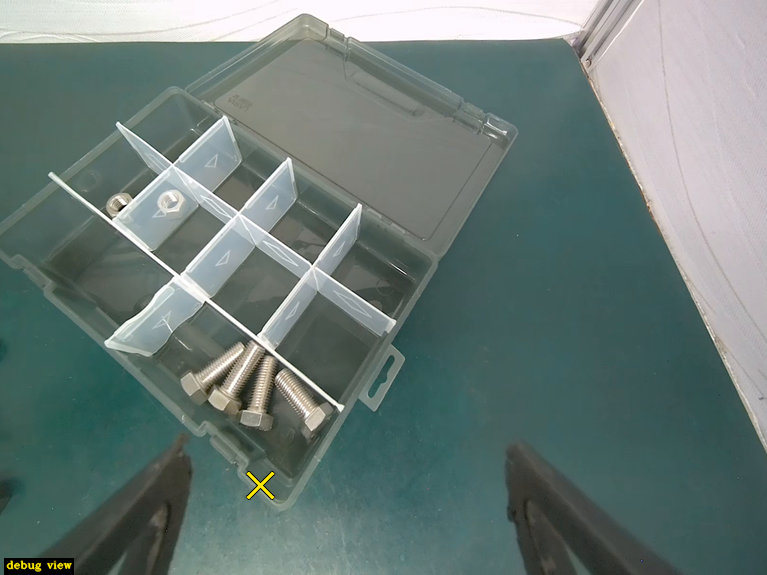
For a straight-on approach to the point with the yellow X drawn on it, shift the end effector 5.1 cm to the left and 10.9 cm down.
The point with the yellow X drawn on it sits 19.8 cm from the camera.
